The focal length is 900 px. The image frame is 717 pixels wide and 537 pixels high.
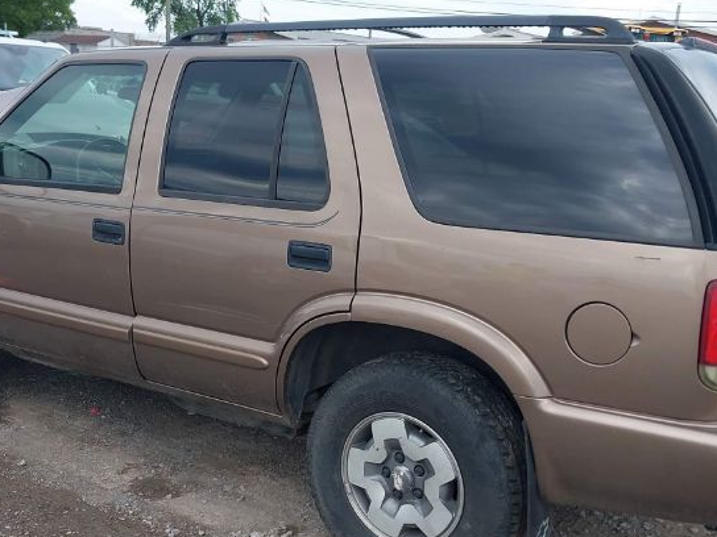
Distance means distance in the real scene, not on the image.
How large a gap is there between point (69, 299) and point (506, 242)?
203cm

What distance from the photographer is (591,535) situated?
354 centimetres

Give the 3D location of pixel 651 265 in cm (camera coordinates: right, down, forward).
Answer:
(82, -1, 254)

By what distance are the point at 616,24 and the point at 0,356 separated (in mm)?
4084

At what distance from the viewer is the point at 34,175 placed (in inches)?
155

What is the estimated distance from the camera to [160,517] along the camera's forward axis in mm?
3562

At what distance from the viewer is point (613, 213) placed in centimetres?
263

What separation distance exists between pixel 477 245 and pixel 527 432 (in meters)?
0.60

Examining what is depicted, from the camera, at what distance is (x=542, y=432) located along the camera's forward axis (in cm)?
274

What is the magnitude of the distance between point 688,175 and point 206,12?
69.7 metres

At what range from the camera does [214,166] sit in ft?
11.3

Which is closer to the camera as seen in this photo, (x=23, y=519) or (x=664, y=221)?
(x=664, y=221)

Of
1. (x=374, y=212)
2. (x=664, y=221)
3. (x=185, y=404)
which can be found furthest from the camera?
(x=185, y=404)

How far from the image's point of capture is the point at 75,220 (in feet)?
12.3

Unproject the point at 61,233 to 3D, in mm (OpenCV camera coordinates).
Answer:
(-1268, -149, 3790)

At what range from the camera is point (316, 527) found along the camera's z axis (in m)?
3.54

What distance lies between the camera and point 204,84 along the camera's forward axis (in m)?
3.54

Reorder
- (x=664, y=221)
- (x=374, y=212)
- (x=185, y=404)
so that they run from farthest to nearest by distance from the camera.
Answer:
(x=185, y=404)
(x=374, y=212)
(x=664, y=221)

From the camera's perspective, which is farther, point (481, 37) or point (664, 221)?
point (481, 37)

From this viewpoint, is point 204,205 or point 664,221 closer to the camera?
point 664,221

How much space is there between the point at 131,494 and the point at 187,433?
0.65m

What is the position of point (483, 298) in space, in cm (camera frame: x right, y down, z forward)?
(39, 9, 278)

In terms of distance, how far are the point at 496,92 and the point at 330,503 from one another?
1547 millimetres
